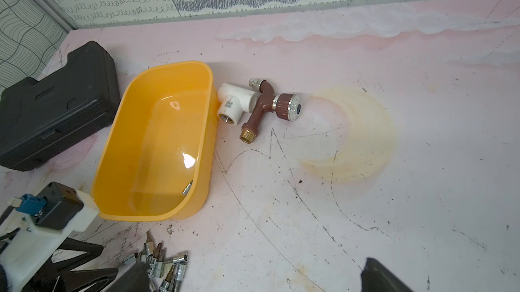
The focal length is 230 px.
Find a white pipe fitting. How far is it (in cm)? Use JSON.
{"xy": [236, 98], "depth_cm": 36.5}
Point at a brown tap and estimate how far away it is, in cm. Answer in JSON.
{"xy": [283, 103], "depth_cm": 33.7}
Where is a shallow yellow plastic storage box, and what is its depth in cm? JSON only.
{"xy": [158, 151], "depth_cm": 39.7}
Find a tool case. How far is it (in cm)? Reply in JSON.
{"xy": [52, 110], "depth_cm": 41.5}
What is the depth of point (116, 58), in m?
0.553
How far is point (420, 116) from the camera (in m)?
0.318
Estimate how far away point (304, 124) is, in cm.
35.5
